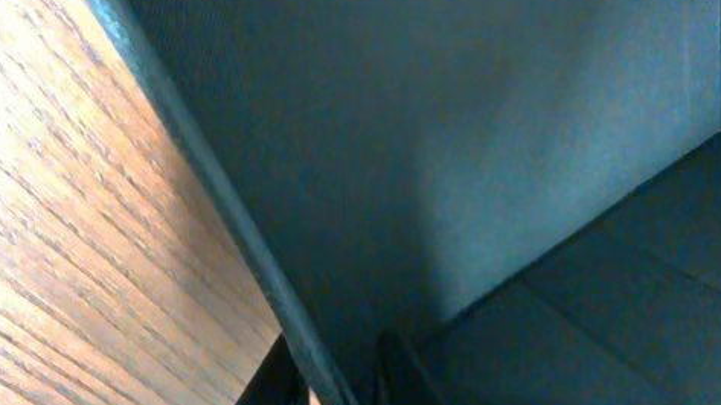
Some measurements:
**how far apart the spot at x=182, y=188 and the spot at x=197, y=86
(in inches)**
1.1 inches

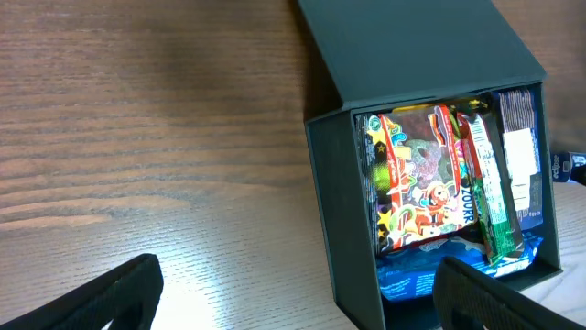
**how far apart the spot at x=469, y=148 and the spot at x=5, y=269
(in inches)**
14.4 inches

